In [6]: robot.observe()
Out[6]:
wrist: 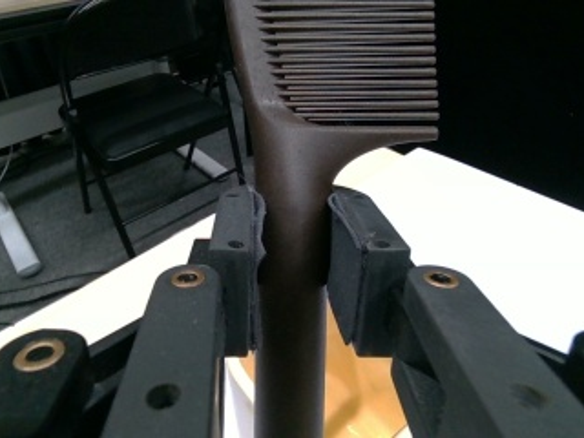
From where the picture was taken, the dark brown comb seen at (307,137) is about 9.9cm away.
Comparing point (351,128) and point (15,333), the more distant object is point (15,333).
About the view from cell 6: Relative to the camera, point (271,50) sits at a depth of 10.2cm.
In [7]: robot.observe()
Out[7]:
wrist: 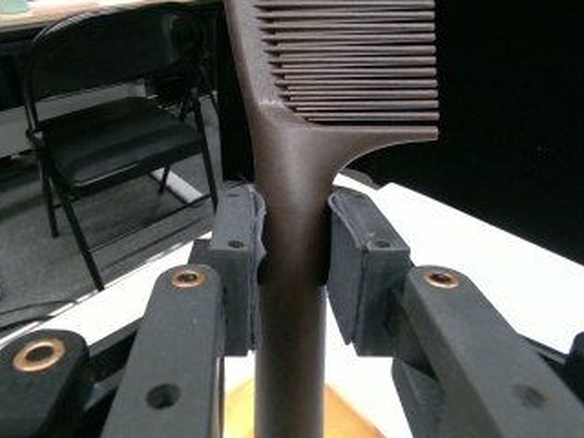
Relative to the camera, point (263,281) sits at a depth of 10.3cm.
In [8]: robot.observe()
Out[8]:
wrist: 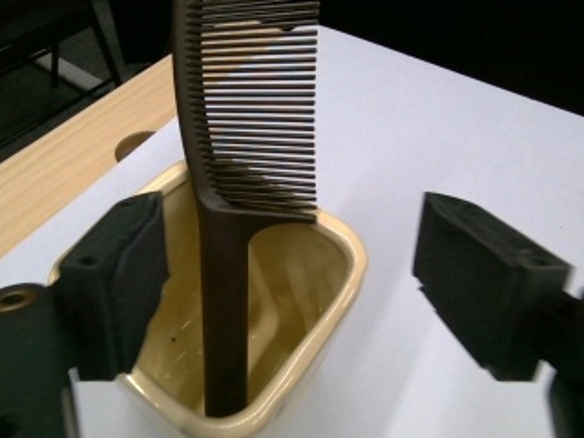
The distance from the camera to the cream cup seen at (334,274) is 14.7cm.
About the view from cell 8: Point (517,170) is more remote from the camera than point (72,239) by 8.6cm.
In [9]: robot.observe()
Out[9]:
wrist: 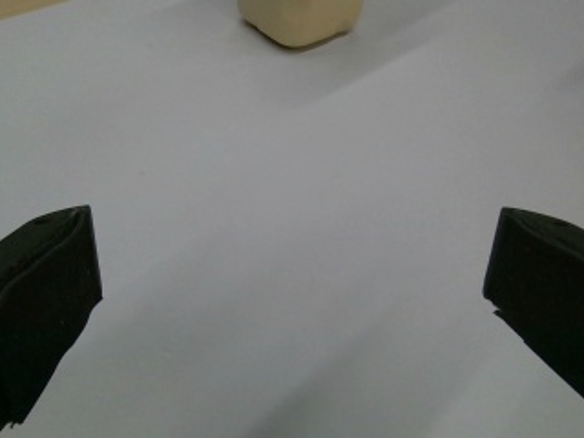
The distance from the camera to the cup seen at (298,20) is 27.9cm.
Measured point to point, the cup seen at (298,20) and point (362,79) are 6.1cm apart.
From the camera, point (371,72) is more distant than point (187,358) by 13.9cm.
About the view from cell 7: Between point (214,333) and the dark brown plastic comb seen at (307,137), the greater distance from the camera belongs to the dark brown plastic comb seen at (307,137).
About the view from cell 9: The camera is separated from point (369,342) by 16.8cm.
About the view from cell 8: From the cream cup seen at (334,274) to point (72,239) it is 18.8cm.
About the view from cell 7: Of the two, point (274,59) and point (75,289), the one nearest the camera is point (274,59).
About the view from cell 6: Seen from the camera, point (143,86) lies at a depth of 121.6cm.
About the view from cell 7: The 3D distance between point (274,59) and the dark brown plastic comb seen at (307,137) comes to 2.3cm.
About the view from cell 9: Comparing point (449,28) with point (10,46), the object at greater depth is point (449,28).
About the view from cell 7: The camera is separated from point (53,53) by 78.1cm.
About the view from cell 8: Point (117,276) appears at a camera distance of 7.1cm.
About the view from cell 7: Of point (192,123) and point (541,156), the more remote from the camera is point (192,123).
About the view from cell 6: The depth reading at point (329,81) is 10.4cm.
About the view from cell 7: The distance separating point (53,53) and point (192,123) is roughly 94.8cm.
